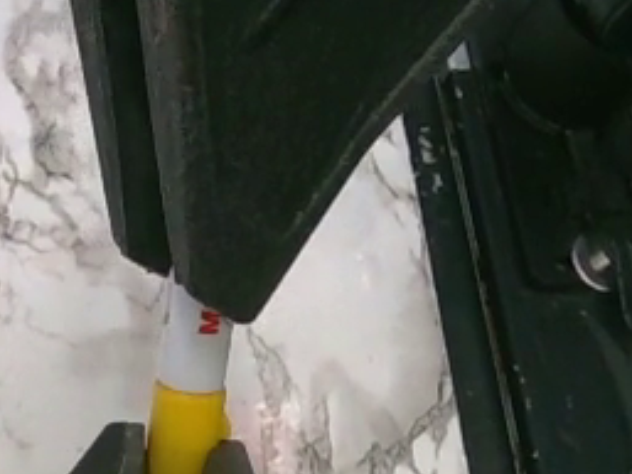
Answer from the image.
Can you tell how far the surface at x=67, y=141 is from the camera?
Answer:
39.9 cm
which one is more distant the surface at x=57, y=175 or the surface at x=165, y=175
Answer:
the surface at x=57, y=175
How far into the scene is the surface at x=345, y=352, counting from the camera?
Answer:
39.1 cm
